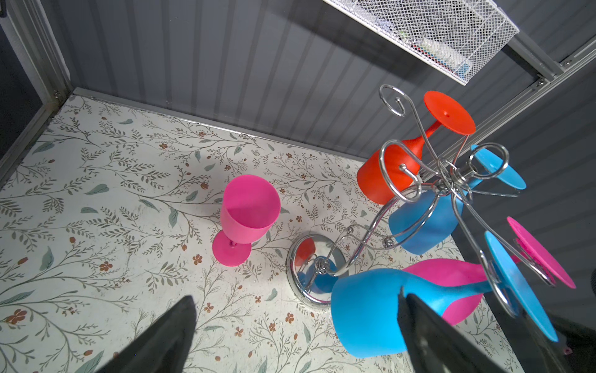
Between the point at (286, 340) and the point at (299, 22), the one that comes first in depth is the point at (286, 340).
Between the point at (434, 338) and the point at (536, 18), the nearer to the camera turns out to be the point at (434, 338).
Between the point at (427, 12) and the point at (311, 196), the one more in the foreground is the point at (427, 12).
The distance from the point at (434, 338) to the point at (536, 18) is 79 cm.
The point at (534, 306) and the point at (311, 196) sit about 44 cm from each other.
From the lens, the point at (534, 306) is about 15 cm away.
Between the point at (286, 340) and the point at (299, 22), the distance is 58 cm.
